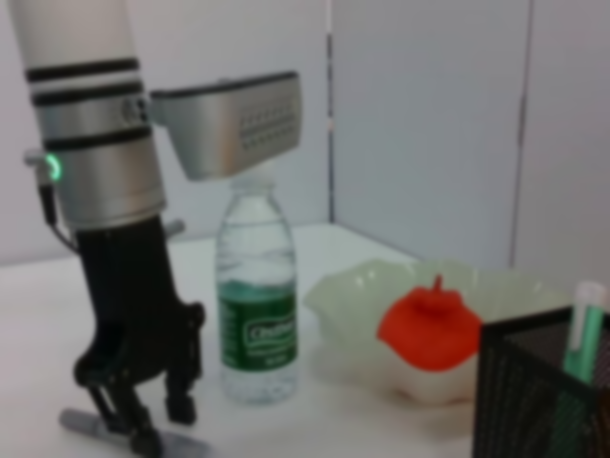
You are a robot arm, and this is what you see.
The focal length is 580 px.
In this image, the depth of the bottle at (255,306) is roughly 40.2 cm.
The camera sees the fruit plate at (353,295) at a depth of 53.5 cm.
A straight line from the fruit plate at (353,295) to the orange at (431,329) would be 11.9 cm long.
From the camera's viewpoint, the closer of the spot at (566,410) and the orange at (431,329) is the spot at (566,410).
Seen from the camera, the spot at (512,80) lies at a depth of 57.6 cm.
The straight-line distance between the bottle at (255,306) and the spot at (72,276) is 40.3 cm.
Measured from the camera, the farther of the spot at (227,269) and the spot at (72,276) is the spot at (72,276).
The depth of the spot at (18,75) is 72.4 cm.
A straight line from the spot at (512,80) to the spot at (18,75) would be 58.3 cm long.
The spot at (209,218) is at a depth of 87.4 cm.
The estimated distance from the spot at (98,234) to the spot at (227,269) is 11.7 cm.
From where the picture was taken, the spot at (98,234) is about 30.2 cm away.
